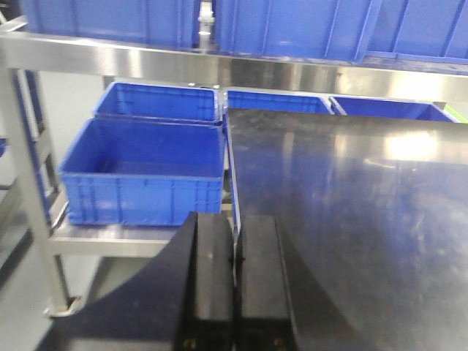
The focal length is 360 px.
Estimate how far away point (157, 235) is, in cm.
94.2
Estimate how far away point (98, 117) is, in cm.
114.0
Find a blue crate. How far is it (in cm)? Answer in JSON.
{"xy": [158, 22], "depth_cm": 68.7}
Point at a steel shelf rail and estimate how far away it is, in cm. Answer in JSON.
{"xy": [26, 51], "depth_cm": 65.1}
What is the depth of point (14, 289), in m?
1.19
